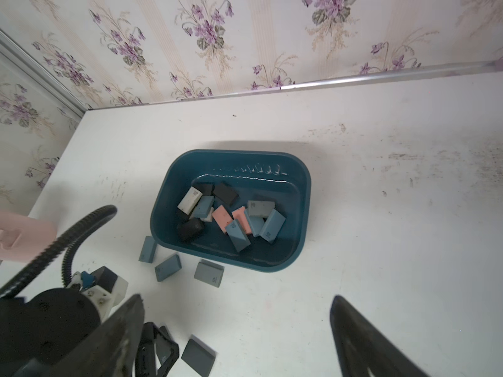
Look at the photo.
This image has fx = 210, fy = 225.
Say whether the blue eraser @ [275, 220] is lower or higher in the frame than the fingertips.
In the frame, the blue eraser @ [275, 220] appears higher than the fingertips.

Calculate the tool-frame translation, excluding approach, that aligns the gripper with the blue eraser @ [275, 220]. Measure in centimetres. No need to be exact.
You'd move 6 cm right and 10 cm down.

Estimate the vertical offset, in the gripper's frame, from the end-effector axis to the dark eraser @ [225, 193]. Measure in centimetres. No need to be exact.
It's 9 cm down in the gripper's frame.

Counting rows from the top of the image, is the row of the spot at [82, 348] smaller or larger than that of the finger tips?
The row number is larger for the spot at [82, 348].

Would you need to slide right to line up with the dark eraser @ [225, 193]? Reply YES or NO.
NO.

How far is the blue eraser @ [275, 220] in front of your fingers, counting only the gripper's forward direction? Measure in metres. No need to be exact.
It's 0.21 m.

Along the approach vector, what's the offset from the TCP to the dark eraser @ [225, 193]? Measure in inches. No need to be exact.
Roughly 11 in.

